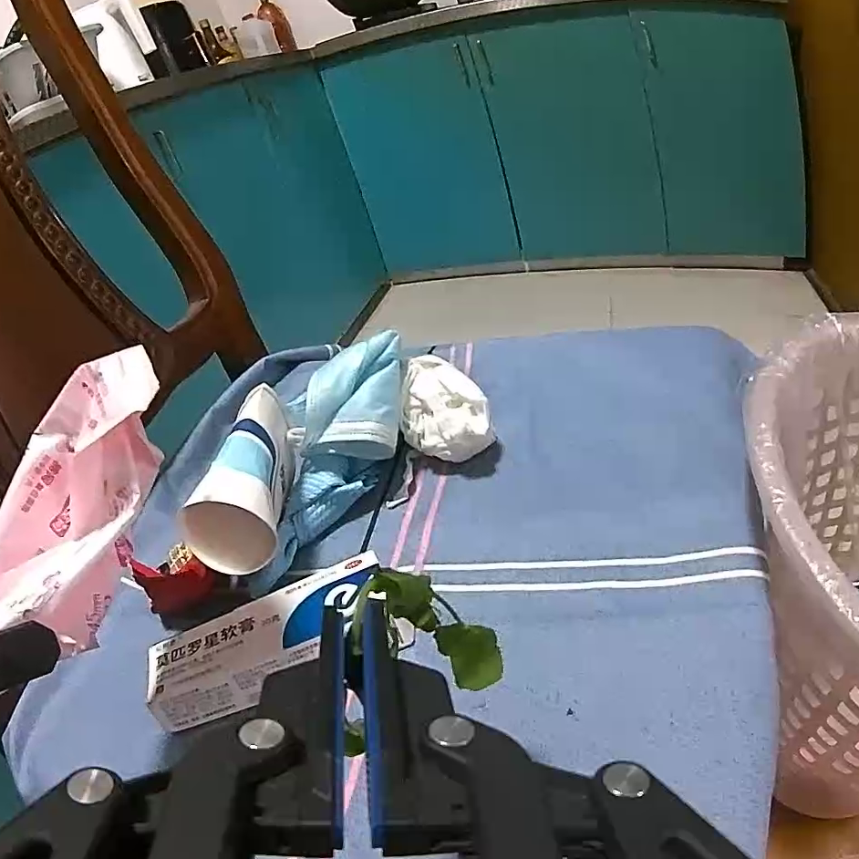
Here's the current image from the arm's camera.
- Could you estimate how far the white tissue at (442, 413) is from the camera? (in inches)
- 12.6 in
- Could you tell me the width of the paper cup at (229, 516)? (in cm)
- 4.2 cm
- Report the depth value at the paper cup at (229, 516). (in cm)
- 27.5 cm
